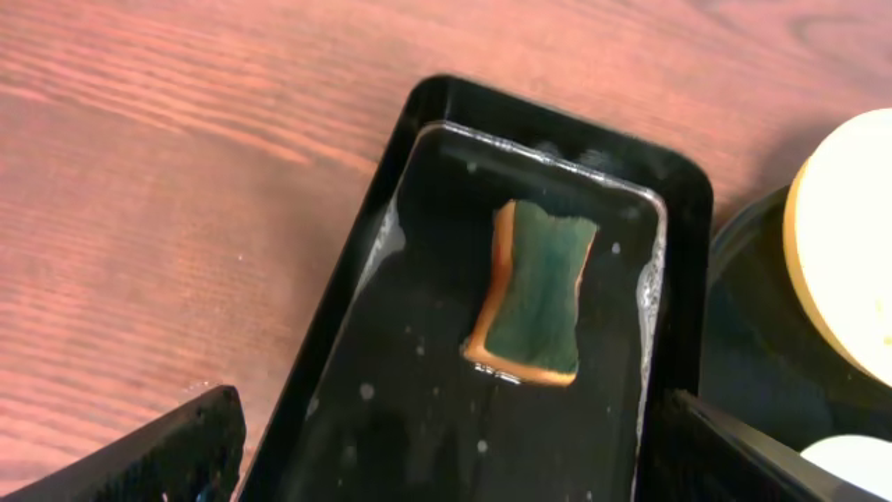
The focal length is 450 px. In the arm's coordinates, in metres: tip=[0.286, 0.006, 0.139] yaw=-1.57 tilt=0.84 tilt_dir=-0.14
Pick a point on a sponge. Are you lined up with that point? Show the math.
Sponge: pixel (534, 290)
Where the gripper would land if lowered straight down: (402, 422)
Gap right in the picture ≈ 0.064 m
Gap up in the picture ≈ 0.065 m
Picture right, in the arm's axes = (cos(yaw), sin(yaw)) = (cos(-1.57), sin(-1.57)) = (0.001, -1.000)
Picture up, in the arm's axes = (-sin(yaw), cos(yaw)) = (1.000, 0.001)
Move = gap right × picture right + gap up × picture up = 0.064 × (0.001, -1.000) + 0.065 × (1.000, 0.001) = (0.065, -0.064) m
New position = tip + move = (0.286, 0.006) + (0.065, -0.064) = (0.351, -0.058) m
Distance to move = √(0.065² + (-0.064)²) = 0.091 m
Lined up (within 0.02 m)? 0.091 ≥ 0.02, so no
